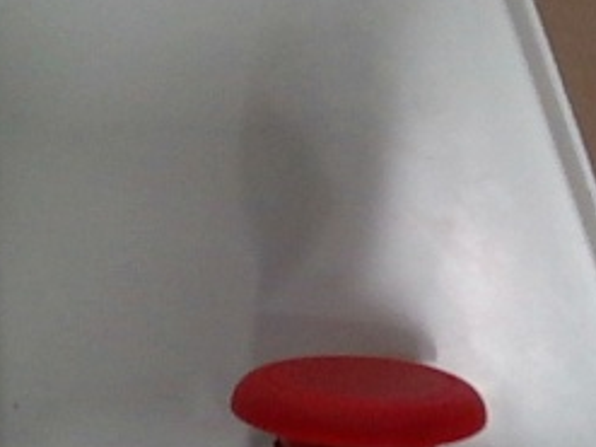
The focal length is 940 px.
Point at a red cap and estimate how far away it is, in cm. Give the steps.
Position in the image: (353, 419)
Opposite edges: (236, 413), (482, 425)
Apparent size = sqrt((482 - 236)^2 + (425 - 413)^2) = 246 px
Physical size ≈ 3.8 cm
Distance = focal length * physical size / apparent size = 940 * 3.8 / 246 = 14.5 cm
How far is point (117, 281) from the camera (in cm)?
19.2
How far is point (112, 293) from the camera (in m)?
0.19
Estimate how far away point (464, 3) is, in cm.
19.1
